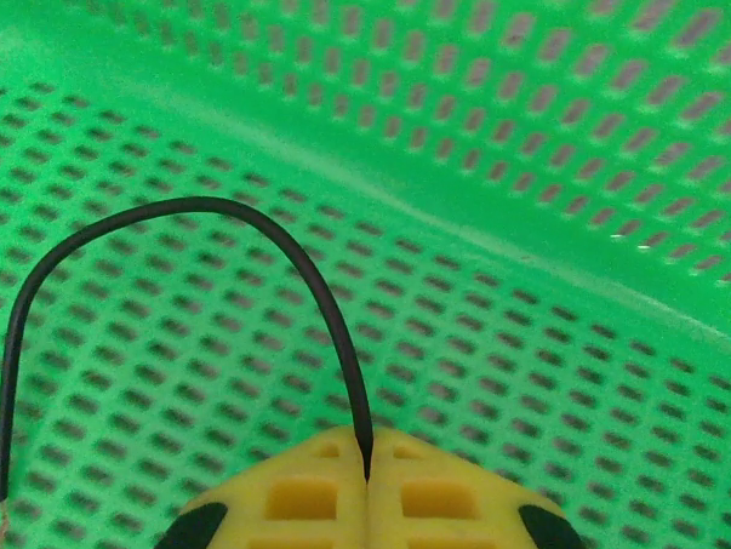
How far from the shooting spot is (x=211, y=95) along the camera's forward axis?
0.434 feet

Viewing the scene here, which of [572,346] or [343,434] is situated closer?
[343,434]

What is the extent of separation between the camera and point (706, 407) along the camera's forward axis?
125 millimetres

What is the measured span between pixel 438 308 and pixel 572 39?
7.0cm

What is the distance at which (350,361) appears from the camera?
3.46 inches

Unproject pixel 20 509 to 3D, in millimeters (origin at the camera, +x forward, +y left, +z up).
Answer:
(114, 83, -56)

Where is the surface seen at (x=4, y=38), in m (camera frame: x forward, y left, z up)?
(0.135, 0.102, 0.067)

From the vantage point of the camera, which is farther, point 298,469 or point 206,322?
point 206,322

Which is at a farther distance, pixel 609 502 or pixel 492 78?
pixel 609 502

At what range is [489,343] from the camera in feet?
0.413

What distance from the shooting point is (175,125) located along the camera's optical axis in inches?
5.32

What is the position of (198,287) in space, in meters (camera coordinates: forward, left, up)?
(0.126, 0.044, -0.004)

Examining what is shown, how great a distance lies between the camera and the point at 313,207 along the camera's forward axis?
0.132m

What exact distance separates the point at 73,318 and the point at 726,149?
153mm

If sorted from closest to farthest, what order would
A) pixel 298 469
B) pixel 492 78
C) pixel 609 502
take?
pixel 298 469 → pixel 492 78 → pixel 609 502

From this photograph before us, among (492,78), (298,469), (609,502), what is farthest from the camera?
(609,502)

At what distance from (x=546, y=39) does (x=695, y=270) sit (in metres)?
0.075

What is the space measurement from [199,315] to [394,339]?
52 millimetres

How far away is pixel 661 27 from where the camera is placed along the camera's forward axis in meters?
0.075

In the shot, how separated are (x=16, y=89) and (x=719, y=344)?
0.689ft

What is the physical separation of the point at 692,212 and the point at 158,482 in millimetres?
141

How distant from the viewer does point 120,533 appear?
11.4 centimetres

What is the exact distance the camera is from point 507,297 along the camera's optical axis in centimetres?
12.9
